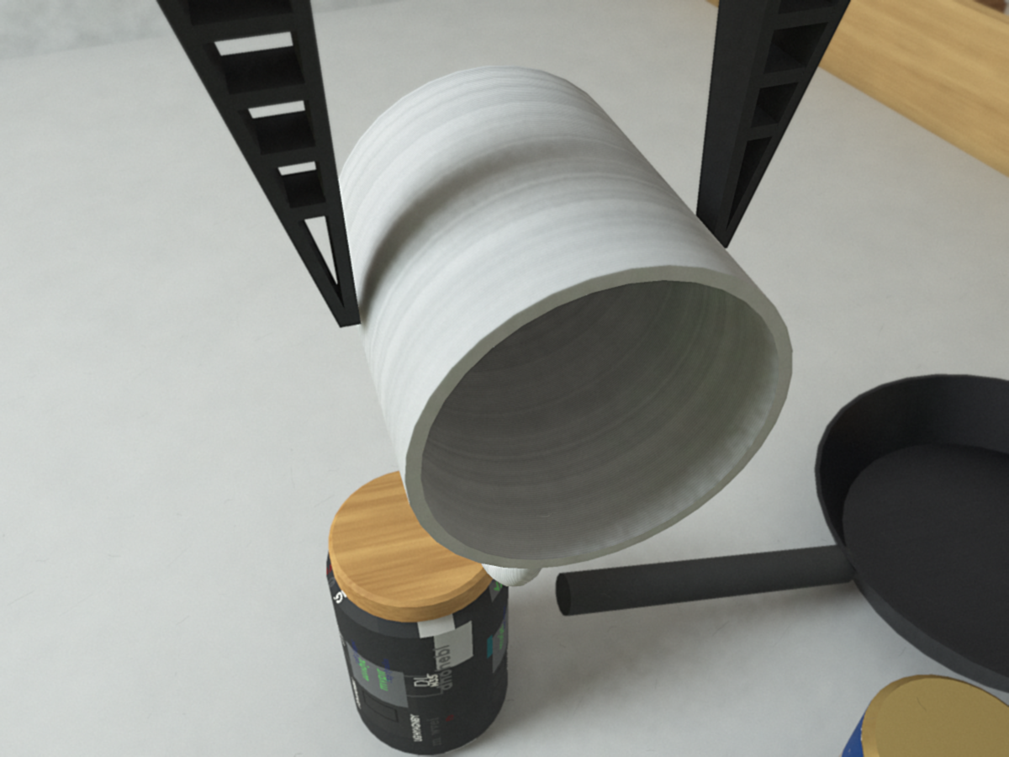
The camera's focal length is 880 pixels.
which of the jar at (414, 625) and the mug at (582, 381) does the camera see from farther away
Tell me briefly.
The jar, by depth.
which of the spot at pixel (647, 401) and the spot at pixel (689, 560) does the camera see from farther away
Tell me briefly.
The spot at pixel (689, 560), by depth.
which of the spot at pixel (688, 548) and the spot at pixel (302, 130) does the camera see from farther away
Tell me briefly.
The spot at pixel (688, 548), by depth.
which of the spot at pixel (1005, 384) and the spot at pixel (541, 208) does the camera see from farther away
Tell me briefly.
The spot at pixel (1005, 384), by depth.
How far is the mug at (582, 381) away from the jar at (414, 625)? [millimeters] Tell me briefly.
Best guess: 186mm.
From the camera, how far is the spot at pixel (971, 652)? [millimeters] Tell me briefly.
Roughly 493mm.
